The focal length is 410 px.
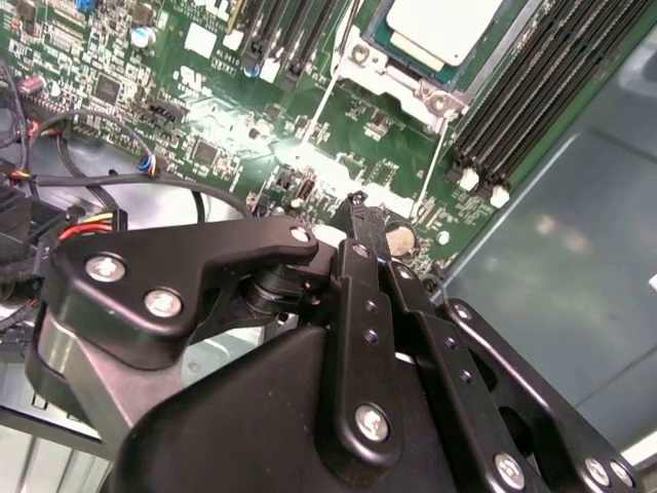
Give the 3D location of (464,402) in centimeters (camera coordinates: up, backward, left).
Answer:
(-3.1, -7.8, -2.7)

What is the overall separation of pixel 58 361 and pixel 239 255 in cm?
4.1

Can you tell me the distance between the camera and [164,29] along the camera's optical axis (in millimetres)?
196

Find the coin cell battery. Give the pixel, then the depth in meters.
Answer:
(398, 238), 0.244 meters

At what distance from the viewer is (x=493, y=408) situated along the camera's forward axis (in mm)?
81

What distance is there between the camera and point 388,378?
0.248ft

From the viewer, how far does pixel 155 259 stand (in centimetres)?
8.0

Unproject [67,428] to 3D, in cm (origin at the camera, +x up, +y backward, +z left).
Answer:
(-10.2, -22.1, 14.3)

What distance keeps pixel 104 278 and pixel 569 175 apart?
0.208 m

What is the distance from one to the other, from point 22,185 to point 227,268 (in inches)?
7.54

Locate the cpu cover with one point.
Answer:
(416, 79)

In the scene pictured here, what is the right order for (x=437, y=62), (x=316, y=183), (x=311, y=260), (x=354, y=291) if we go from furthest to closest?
(x=316, y=183), (x=437, y=62), (x=311, y=260), (x=354, y=291)

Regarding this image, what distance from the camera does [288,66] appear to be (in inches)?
7.54

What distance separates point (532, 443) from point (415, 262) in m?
0.166

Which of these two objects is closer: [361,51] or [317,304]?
[317,304]

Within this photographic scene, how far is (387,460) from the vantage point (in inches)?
2.35

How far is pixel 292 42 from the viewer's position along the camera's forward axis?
194 mm

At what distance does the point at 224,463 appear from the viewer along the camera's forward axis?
0.177ft

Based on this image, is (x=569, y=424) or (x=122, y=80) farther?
(x=122, y=80)
